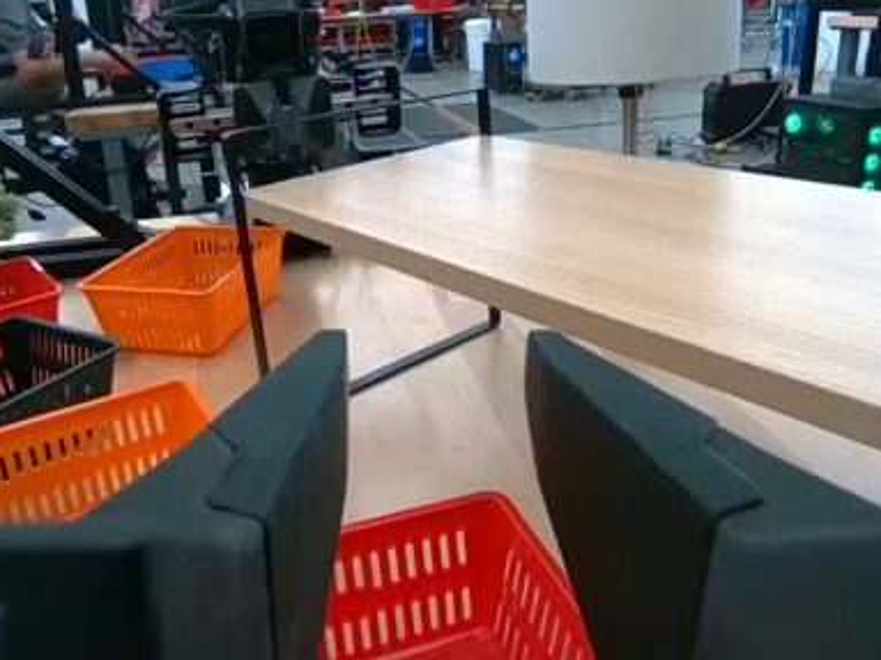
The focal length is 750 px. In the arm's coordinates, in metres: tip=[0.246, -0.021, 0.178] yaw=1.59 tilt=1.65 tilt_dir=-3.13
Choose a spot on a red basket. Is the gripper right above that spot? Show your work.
Red basket: at (447, 582)
Spot straight below the gripper: (463, 636)
Error right in the picture ≈ 0.005 m, after correcting for the viewing angle (in raw pixels, the point is left of the landing spot)
Error up in the picture ≈ 0.141 m
Picture right, in the arm's axes = (cos(yaw), sin(yaw)) = (cos(1.59), sin(1.59)) = (-0.019, 1.000)
Picture up, in the arm's axes = (-sin(yaw), cos(yaw)) = (-1.000, -0.019)
Move = error right × picture right + error up × picture up = 0.005 × (-0.019, 1.000) + 0.141 × (-1.000, -0.019) = (-0.141, 0.002) m
Goal = tip + move = (0.246, -0.021) + (-0.141, 0.002) = (0.105, -0.019) m
Distance to move = √((-0.141)² + 0.002²) = 0.141 m
Lined up (within 0.02 m)? 0.141 ≥ 0.02, so no
